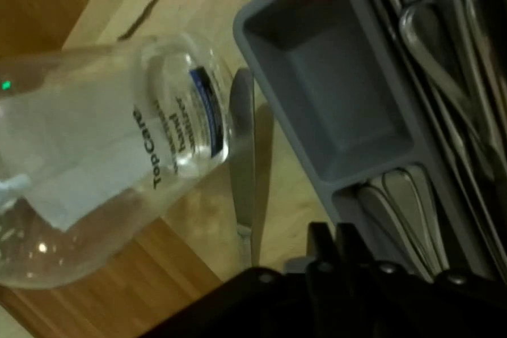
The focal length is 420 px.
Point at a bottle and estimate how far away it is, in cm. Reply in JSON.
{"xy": [91, 136], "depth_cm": 17.2}
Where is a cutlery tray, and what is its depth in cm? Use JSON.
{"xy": [350, 97], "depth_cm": 27.2}
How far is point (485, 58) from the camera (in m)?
0.21
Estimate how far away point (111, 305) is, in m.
2.00
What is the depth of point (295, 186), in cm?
31.7
